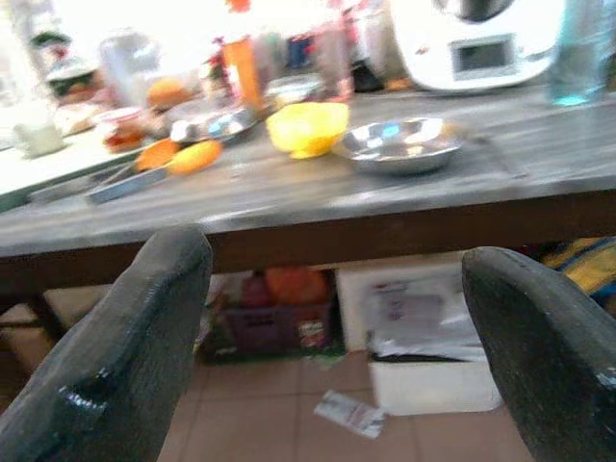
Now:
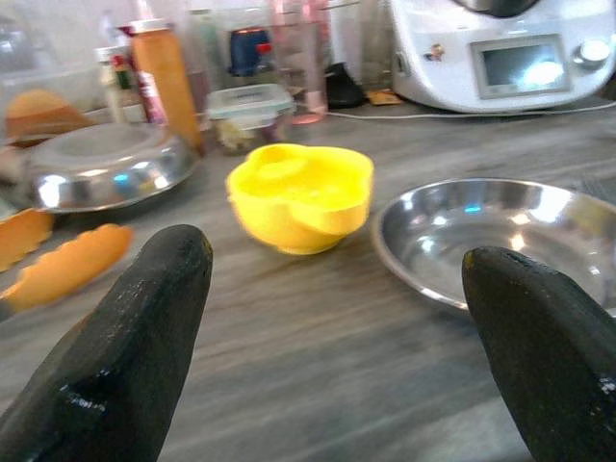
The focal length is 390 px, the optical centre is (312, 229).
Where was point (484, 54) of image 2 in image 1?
[459, 50]
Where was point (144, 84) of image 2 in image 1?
[228, 74]
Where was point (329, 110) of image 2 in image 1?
[355, 93]
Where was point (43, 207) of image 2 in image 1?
[172, 139]
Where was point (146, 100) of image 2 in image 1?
[228, 85]
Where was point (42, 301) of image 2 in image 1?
[181, 171]
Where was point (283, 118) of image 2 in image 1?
[315, 95]
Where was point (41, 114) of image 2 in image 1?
[169, 93]
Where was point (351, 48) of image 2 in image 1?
[374, 48]
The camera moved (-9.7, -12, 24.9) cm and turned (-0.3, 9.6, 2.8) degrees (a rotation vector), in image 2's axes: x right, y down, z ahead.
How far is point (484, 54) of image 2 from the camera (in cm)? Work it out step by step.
Match in image 1: (459, 50)
Lens distortion: small
Without the rotation = (459, 50) rotated by (0.3, -9.6, -2.8) degrees = (380, 51)
Parallax in x = 380 - 484 = -104 px
Pixels from centre = 380 - 312 = 68 px
Depth = (focal length * move right - pixels from centre * move ahead) / parallax = (390 * (-9.7) - 68 * 24.9) / (-104) = (-3783 - 1693.2) / (-104) = -5476.2 / (-104) = 52.7 cm
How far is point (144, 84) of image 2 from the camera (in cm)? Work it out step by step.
Match in image 1: (228, 74)
Lens distortion: small
Without the rotation = (228, 74) rotated by (0.3, -9.6, -2.8) degrees = (148, 69)
Parallax in y = 69 - 84 = -15 px
Pixels from centre = 69 - 229 = -160 px
Depth = (focal length * move down - pixels from centre * move ahead) / parallax = (390 * (-12) - (-160) * 24.9) / (-15) = (-4680 - (-3984)) / (-15) = -696 / (-15) = 46.4 cm
